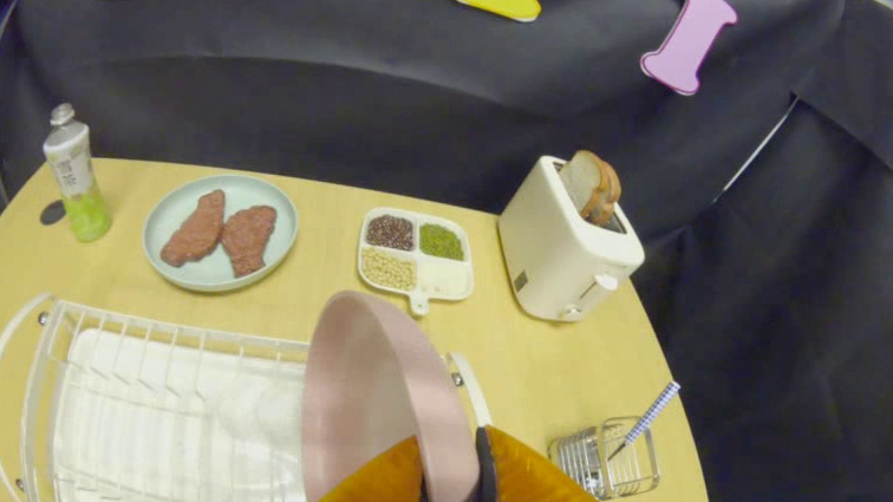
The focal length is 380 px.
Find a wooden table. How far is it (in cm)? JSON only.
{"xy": [545, 369], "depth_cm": 49.5}
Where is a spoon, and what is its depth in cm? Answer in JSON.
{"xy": [647, 418], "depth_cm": 33.2}
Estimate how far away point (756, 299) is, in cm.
71.4
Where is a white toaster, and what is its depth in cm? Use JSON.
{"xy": [564, 256], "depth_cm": 45.8}
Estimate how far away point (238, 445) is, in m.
0.280
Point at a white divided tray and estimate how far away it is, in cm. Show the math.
Location: (416, 256)
Endpoints: (357, 255), (471, 270)
Span in pixels = sqrt((471 - 357)^2 + (270 - 255)^2) = 115 px
Physical span ≈ 16.5 cm
Depth = focal length * physical span / span in pixels = 380 * 16.5 / 115 = 54.5 cm
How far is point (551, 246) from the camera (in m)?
0.472
